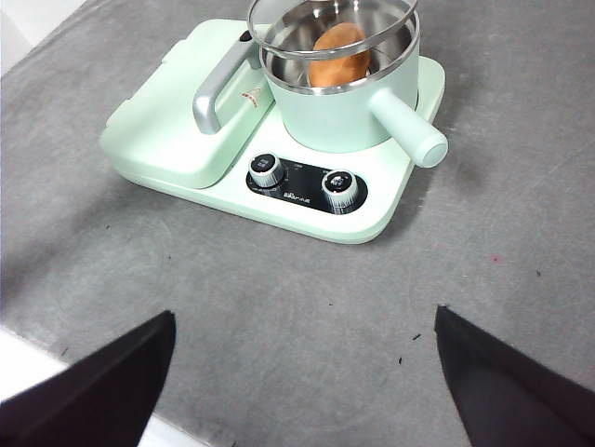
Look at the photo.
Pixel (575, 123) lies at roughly 46.5cm from the camera.
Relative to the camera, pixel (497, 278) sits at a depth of 38.8cm.
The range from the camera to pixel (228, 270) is 45.6cm.
